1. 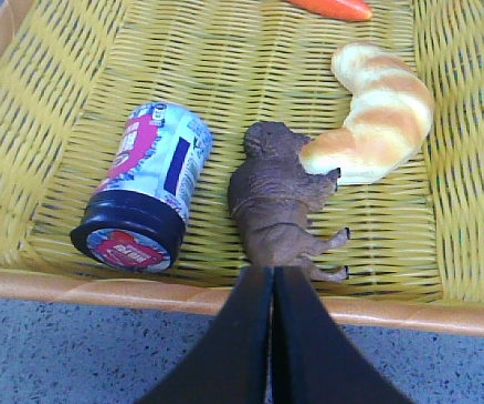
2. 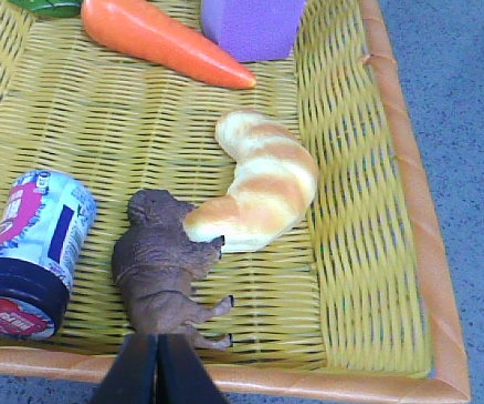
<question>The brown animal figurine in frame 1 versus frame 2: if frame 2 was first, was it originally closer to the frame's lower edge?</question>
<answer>yes</answer>
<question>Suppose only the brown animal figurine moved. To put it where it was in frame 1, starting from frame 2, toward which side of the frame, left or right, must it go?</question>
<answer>right</answer>
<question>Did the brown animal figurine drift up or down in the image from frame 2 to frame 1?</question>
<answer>up</answer>
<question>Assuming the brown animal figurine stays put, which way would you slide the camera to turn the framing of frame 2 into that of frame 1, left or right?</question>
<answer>left</answer>
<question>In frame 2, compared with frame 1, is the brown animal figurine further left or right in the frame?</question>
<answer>left</answer>
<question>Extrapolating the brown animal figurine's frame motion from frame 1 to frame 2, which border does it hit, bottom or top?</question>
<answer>bottom</answer>
